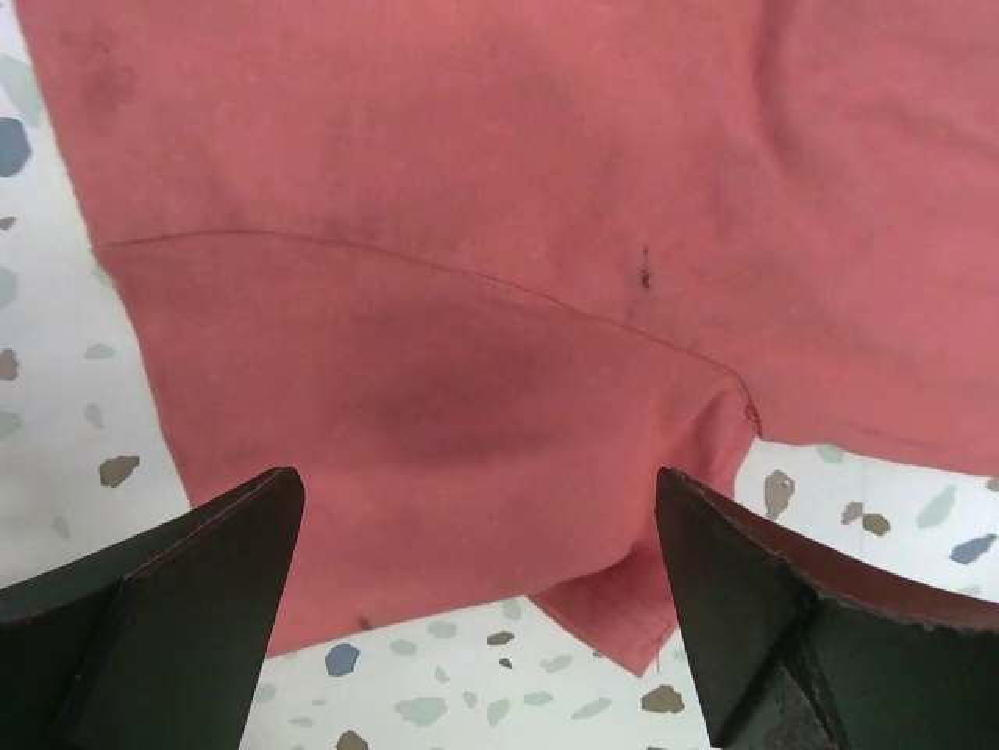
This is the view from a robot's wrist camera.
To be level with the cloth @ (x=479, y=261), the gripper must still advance 7.2 cm.
